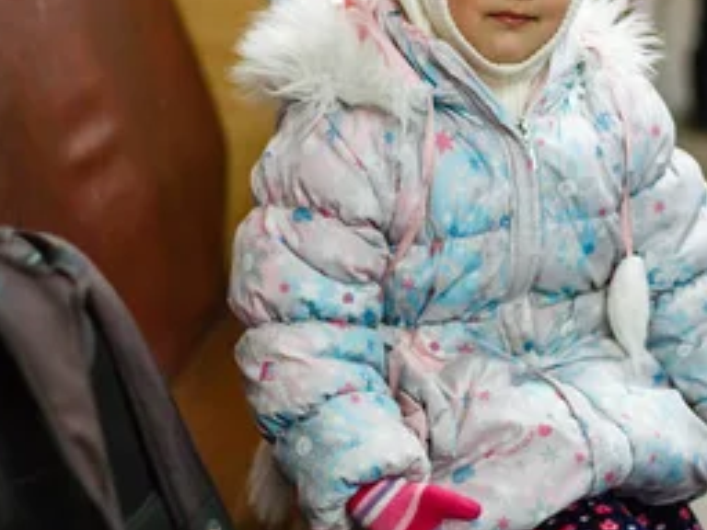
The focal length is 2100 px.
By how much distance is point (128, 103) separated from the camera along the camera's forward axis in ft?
9.29

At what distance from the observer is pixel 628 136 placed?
2.31 meters

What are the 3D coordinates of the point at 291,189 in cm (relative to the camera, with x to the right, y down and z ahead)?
(-6, -8, 217)

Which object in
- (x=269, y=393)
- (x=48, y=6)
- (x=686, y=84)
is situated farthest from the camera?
(x=686, y=84)

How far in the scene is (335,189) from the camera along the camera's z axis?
2.15 metres

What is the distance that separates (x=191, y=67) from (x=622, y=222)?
101 cm

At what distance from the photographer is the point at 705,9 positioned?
633 cm

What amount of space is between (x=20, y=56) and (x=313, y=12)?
43cm

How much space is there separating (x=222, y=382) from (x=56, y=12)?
0.54m

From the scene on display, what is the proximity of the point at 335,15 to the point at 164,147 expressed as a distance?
2.33ft

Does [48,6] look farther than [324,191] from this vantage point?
Yes

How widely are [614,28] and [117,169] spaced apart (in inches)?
27.7

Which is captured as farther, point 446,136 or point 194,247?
point 194,247

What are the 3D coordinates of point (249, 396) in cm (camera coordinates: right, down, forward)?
(-11, 13, 214)

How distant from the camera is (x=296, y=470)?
208cm

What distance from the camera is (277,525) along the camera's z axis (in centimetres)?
238

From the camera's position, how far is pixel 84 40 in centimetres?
273

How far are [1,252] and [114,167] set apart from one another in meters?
1.12

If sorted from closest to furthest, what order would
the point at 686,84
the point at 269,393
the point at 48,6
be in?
1. the point at 269,393
2. the point at 48,6
3. the point at 686,84

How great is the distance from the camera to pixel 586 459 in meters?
2.15

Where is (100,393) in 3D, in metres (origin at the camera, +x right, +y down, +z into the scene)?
(-0.20, 0.10, 1.68)

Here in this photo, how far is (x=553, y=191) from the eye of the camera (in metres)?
2.26

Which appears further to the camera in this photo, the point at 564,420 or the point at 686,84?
the point at 686,84
